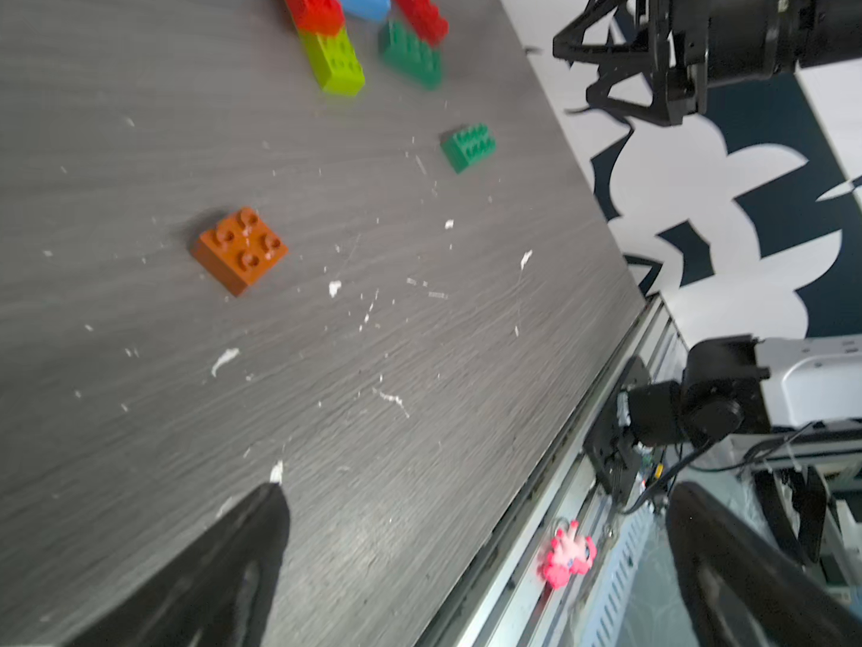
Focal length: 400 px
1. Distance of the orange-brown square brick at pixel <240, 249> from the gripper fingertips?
176 mm
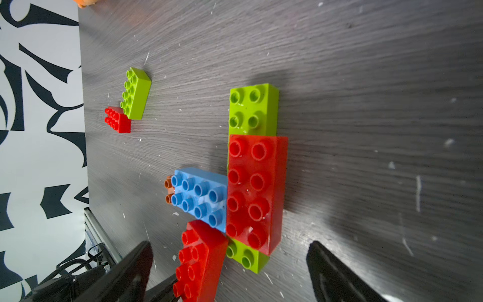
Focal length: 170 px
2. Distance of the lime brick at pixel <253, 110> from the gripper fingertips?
79 mm
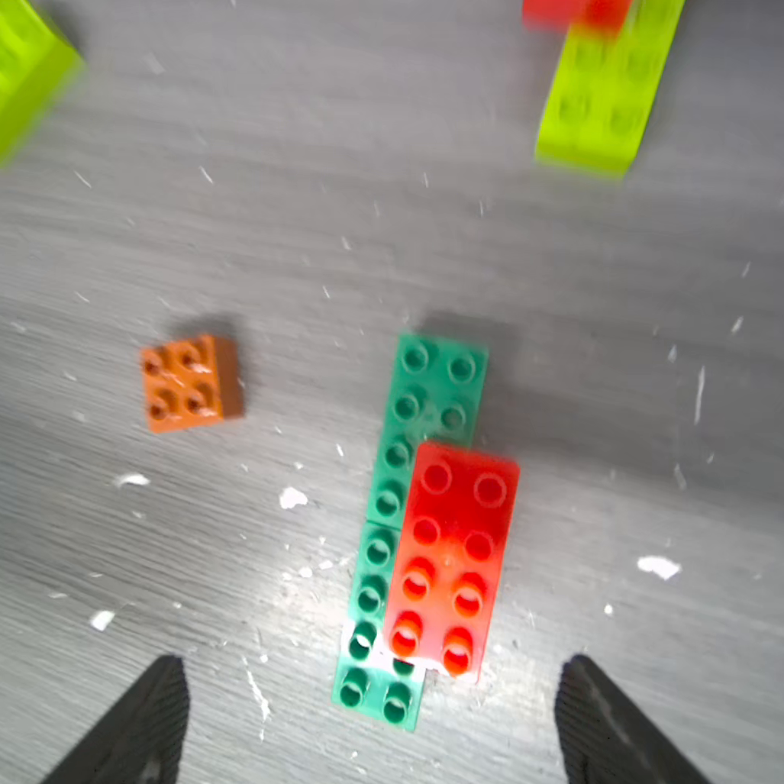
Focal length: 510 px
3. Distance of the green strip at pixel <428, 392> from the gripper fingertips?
97 mm
